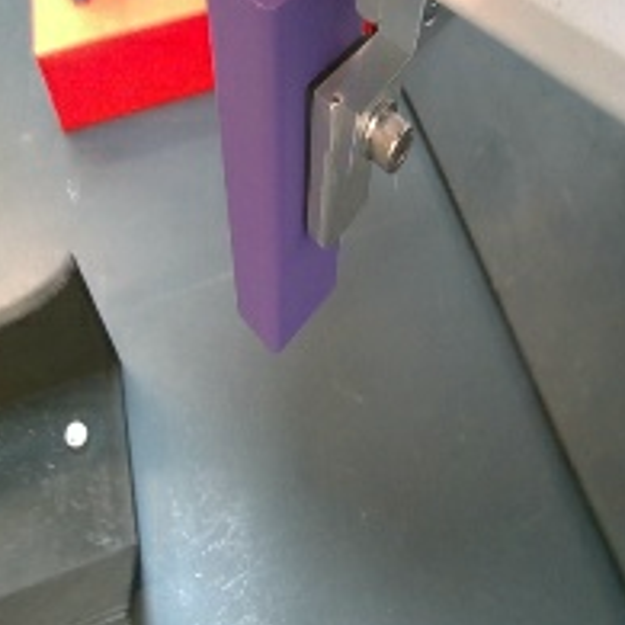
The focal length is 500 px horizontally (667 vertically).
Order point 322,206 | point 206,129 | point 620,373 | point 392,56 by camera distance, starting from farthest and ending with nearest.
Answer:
point 206,129
point 620,373
point 322,206
point 392,56

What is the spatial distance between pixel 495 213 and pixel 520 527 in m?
0.13

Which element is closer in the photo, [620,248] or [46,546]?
[46,546]

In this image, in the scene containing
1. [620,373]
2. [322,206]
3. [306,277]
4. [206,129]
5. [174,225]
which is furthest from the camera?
[206,129]

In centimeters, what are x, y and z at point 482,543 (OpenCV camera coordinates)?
(7.8, 8.0, 24.1)

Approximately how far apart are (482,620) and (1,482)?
0.741 feet

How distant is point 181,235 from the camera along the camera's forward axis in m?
0.30

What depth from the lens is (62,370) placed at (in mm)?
242

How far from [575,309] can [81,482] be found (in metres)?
0.25

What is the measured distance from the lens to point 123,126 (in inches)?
13.10

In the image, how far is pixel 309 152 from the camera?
0.13 m

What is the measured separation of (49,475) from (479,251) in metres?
0.25

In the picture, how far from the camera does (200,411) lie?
258mm

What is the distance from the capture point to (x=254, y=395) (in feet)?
0.86

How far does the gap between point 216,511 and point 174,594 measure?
3.2 cm

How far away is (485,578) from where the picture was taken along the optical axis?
0.23 meters

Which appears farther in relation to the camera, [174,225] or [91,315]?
[174,225]

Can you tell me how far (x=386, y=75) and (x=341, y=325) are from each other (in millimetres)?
175

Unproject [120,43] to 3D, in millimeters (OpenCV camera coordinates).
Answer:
(-122, -128, 301)

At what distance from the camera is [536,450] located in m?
0.26

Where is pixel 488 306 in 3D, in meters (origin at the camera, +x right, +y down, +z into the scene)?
(0.099, -0.003, 0.291)

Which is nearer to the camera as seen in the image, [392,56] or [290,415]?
[392,56]

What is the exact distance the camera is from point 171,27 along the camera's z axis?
306mm
